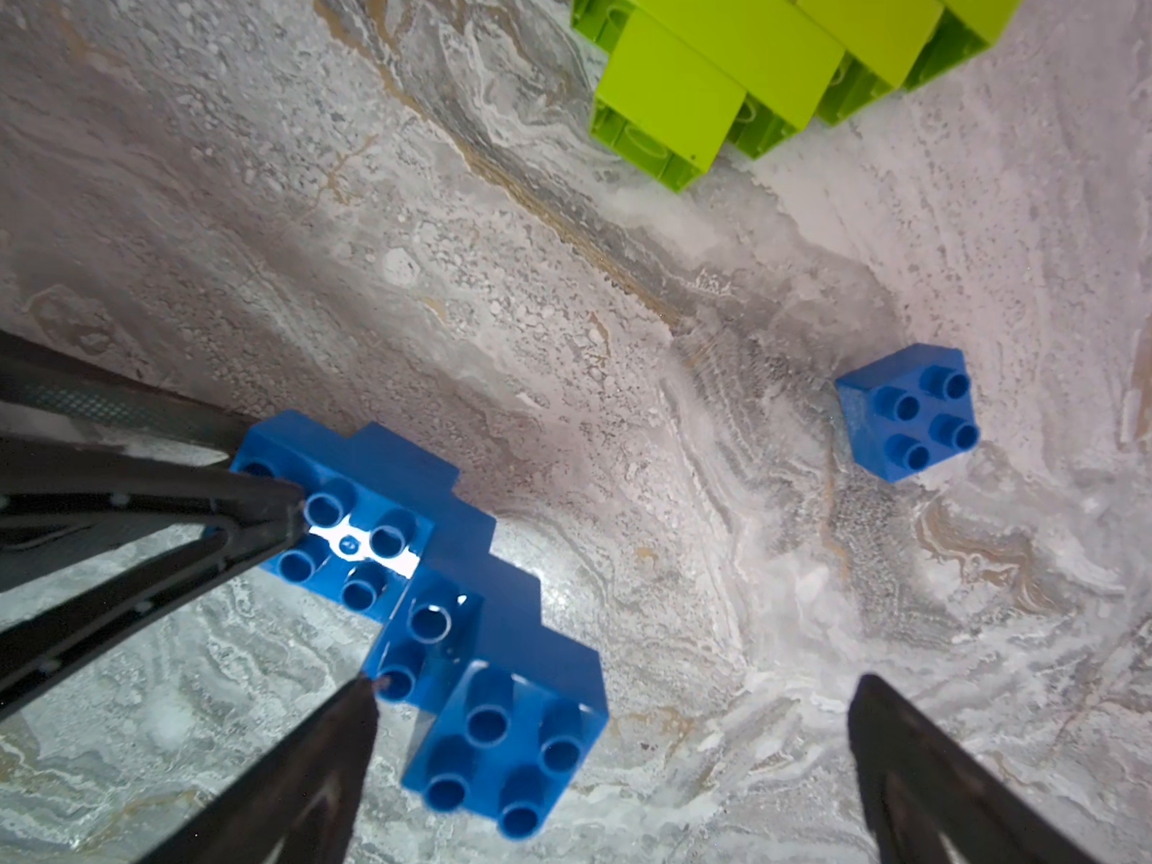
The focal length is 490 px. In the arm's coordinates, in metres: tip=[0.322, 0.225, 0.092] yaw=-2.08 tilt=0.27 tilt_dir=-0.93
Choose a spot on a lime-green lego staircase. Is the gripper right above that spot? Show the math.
Lime-green lego staircase: at (738, 68)
Spot straight below the gripper: (604, 679)
Gap right in the picture ~ 0.034 m
Gap up in the picture ~ 0.122 m
Picture right, in the arm's axes = (cos(yaw), sin(yaw)) = (cos(-2.08), sin(-2.08)) = (-0.487, -0.873)
Picture up, in the arm's axes = (-sin(yaw), cos(yaw)) = (0.873, -0.487)
Move = gap right * picture right + gap up * picture up = 0.034 * (-0.487, -0.873) + 0.122 * (0.873, -0.487) = (0.090, -0.089) m
Target = tip + move = (0.322, 0.225) + (0.090, -0.089) = (0.412, 0.136) m
Length of the move = sqrt(0.090**2 + (-0.089)**2) = 0.127 m
Lined up (within 0.02 m)? 0.127 >= 0.02, so no
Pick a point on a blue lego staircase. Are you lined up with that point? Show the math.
Blue lego staircase: at (482, 604)
Spot straight below the gripper: (604, 679)
Gap right in the picture ~ -0.026 m
Gap up in the picture ~ 0.010 m
Picture right, in the arm's axes = (cos(yaw), sin(yaw)) = (cos(-2.08), sin(-2.08)) = (-0.487, -0.873)
Picture up, in the arm's axes = (-sin(yaw), cos(yaw)) = (0.873, -0.487)
Move = gap right * picture right + gap up * picture up = -0.026 * (-0.487, -0.873) + 0.010 * (0.873, -0.487) = (0.021, 0.018) m
Target = tip + move = (0.322, 0.225) + (0.021, 0.018) = (0.343, 0.243) m
Length of the move = sqrt(0.021**2 + 0.018**2) = 0.028 m
Lined up (within 0.02 m)? 0.028 >= 0.02, so no
